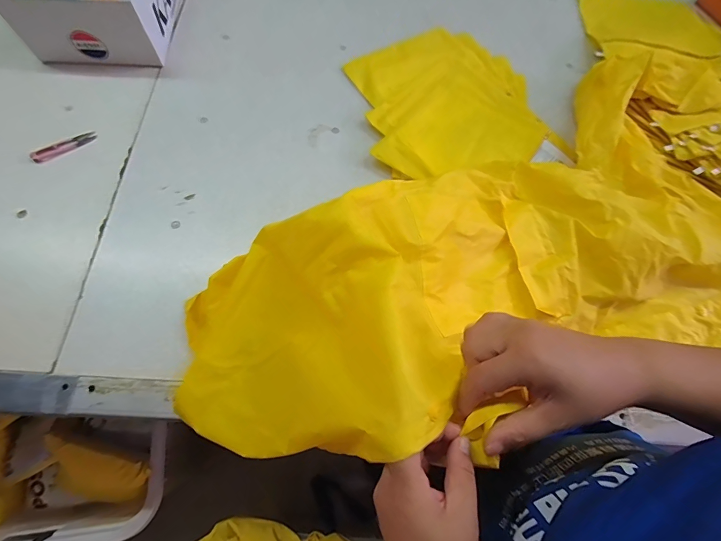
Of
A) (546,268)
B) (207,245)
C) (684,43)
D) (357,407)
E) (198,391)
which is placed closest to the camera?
(357,407)

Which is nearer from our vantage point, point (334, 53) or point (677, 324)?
point (677, 324)

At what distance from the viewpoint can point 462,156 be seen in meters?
0.62

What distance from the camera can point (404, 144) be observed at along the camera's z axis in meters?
0.61

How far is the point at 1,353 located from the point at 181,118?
0.46 meters

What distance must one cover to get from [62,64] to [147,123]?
22.8 centimetres

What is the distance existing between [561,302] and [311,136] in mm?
503

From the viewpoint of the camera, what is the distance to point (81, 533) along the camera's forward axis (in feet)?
2.60

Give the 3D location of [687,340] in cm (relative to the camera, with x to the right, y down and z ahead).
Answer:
(48.7, 10.4, 52.1)

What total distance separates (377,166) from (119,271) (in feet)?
1.49

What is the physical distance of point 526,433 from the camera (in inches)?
9.58

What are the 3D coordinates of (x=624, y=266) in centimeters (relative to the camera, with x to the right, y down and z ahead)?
(37.0, -0.6, 48.8)

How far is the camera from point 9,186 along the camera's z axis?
0.58 meters

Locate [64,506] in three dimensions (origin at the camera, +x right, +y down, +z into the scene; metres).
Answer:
(-0.825, 0.660, 0.975)

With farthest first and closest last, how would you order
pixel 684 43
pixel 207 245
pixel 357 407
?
1. pixel 684 43
2. pixel 207 245
3. pixel 357 407

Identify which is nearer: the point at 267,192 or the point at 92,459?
the point at 267,192

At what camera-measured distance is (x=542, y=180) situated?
1.741 feet

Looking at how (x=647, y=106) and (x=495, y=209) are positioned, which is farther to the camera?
(x=647, y=106)

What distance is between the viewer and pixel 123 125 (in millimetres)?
645

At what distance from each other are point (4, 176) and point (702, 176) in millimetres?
1249

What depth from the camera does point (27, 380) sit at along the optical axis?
475mm

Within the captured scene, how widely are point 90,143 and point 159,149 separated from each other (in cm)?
13.4

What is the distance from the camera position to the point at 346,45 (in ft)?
2.43
